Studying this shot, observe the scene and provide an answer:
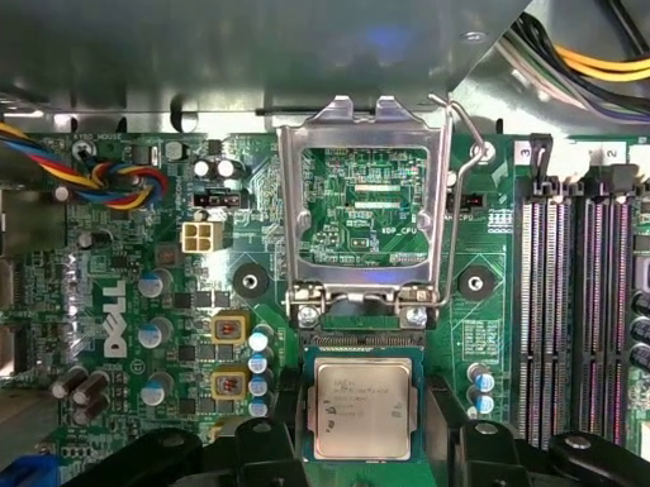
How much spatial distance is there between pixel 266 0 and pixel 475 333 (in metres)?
0.13

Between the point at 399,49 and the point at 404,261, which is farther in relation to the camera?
the point at 404,261

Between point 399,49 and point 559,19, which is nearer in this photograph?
point 399,49

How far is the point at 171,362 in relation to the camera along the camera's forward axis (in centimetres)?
17.3

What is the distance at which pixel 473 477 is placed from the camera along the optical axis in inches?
3.54

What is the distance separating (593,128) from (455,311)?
79 millimetres

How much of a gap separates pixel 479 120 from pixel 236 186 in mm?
86

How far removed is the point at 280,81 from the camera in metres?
0.13

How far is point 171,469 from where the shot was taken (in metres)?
0.10

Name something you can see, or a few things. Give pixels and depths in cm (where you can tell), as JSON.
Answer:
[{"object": "green motherboard", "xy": [145, 424]}, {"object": "cpu", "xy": [361, 410], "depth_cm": 15.6}, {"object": "raised hinged plate", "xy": [361, 146], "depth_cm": 14.1}]

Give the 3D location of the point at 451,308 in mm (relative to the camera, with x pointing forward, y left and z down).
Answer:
(167, -42, 22)

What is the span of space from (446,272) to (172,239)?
0.302 feet

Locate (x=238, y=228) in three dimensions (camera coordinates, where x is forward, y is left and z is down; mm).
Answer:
(169, 29, -5)

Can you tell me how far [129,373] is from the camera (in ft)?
0.57

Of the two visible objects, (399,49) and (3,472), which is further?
(3,472)

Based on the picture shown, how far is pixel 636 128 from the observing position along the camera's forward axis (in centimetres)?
16.6

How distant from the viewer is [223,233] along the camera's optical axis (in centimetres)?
16.8

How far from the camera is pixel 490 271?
0.17m
